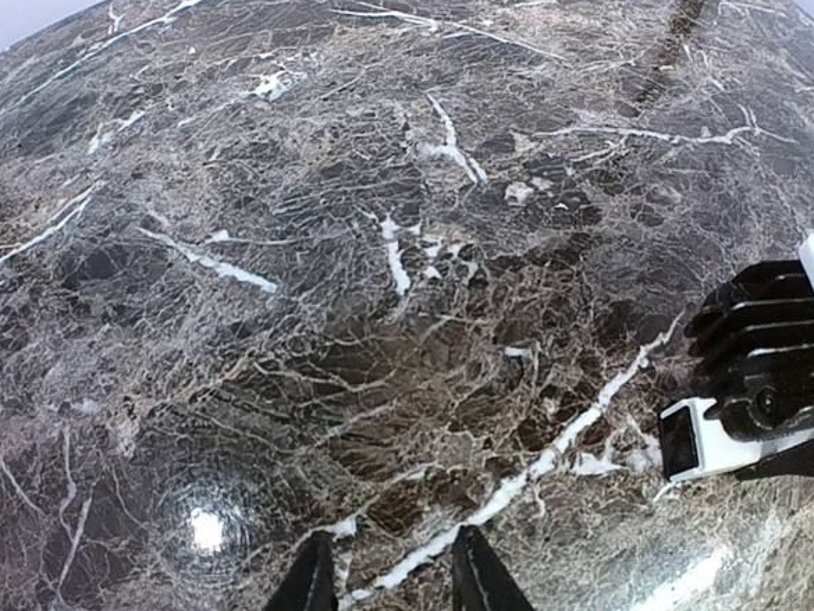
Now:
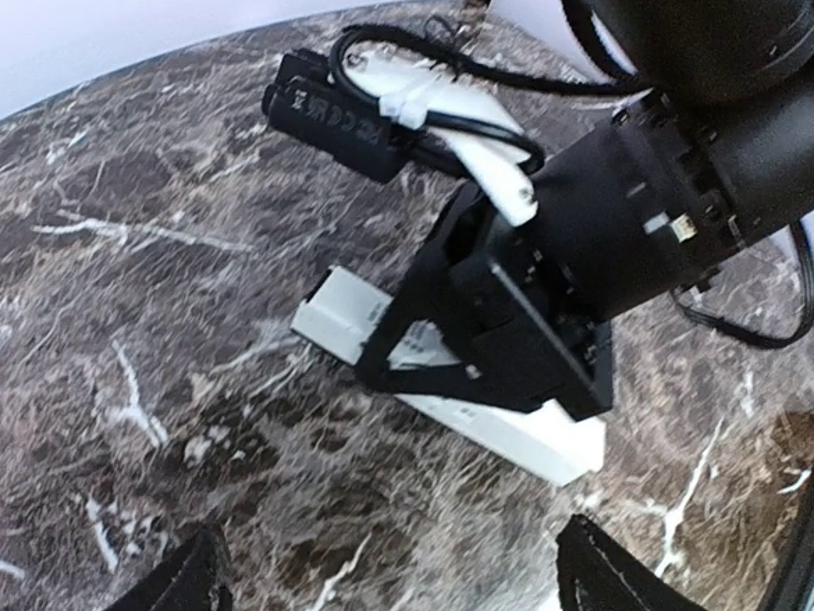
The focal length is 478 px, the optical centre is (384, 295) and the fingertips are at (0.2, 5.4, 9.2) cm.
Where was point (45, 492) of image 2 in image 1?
[330, 206]
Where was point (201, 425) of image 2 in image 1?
[523, 173]
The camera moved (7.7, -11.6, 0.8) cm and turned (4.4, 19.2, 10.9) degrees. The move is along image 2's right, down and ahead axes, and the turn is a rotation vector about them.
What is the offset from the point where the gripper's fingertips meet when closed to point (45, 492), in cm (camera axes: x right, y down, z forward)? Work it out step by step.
In image 1: (330, 206)
Lens distortion: too large to triangulate
Depth ≈ 19.3 cm
Right of the camera ≈ -17.9 cm
Down from the camera ≈ 10.4 cm
Offset = (right, down, depth) − fingertips = (-17.9, 10.4, 19.3) − (0.2, 5.4, 9.2) = (-18.1, 5.0, 10.1) cm
Would closing now pinch that exact spot? no
